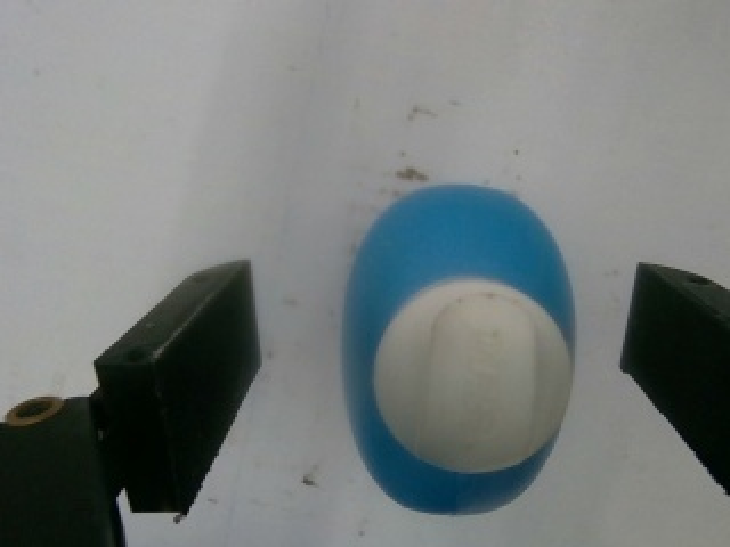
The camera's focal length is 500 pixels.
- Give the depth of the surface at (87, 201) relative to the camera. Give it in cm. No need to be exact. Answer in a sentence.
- Its depth is about 28 cm.
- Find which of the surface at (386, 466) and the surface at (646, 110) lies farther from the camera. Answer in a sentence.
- My answer is the surface at (646, 110).
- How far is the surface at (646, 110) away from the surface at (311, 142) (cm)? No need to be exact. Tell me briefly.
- 18 cm
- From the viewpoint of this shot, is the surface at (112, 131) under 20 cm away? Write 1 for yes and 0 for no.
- 0
